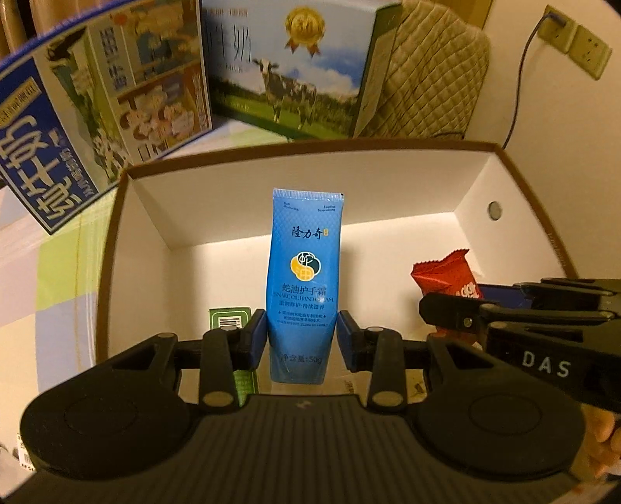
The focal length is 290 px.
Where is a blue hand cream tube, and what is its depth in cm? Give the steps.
Location: (302, 273)
Opposite edges: (267, 285), (338, 289)
Apparent span = √((338 − 267)² + (289 − 285)²) = 71 px
Real span ≈ 3.9 cm
Depth = focal length × real span ÷ apparent span = 290 × 3.9 ÷ 71 = 15.9 cm
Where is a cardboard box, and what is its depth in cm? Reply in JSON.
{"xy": [292, 69], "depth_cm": 29.1}
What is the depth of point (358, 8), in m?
0.202
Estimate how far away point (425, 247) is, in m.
0.304
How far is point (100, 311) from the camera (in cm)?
13.0
